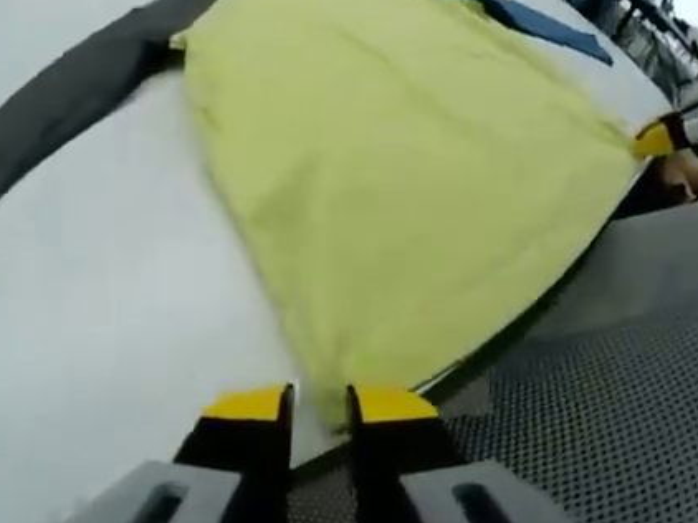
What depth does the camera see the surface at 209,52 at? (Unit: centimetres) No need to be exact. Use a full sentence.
The surface at 209,52 sits 20 cm from the camera.
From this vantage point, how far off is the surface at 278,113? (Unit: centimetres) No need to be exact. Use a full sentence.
The distance between the lens and the surface at 278,113 is 19 cm.
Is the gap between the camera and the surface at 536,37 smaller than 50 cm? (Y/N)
Y
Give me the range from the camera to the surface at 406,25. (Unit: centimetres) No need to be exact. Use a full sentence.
The estimated depth of the surface at 406,25 from the camera is 26 cm.
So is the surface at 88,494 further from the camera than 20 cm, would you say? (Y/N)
N
